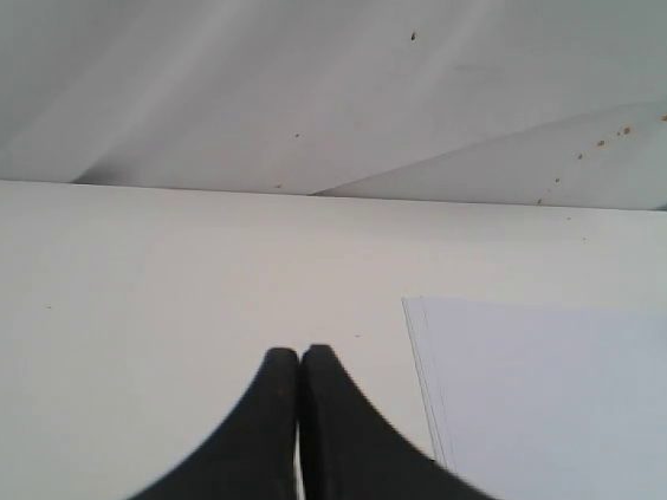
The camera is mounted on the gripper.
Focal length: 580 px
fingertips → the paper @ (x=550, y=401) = 33.9cm
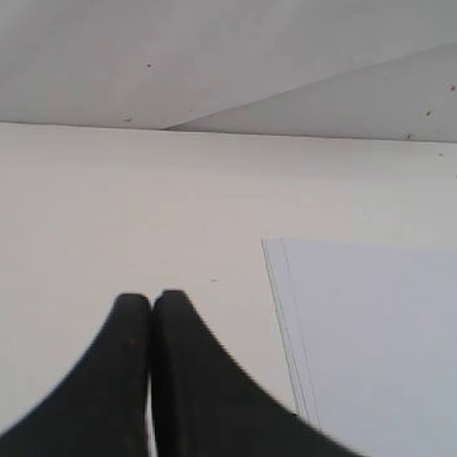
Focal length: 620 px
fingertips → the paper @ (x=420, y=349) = 34.0cm
